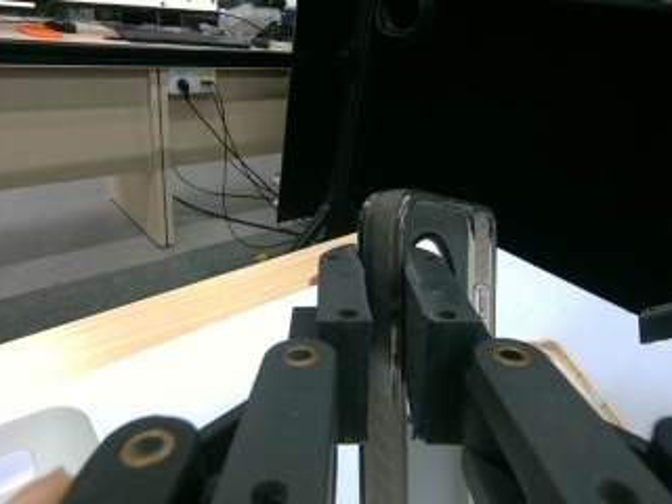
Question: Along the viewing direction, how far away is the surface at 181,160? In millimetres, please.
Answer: 1659 mm

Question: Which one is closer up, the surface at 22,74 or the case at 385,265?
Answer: The case at 385,265

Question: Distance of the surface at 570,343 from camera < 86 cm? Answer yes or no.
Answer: Yes

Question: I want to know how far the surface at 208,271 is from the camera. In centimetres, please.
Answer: 168.2 cm

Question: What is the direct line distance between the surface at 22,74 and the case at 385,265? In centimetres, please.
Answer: 152.5 cm

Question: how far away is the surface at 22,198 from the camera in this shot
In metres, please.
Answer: 2.007 m

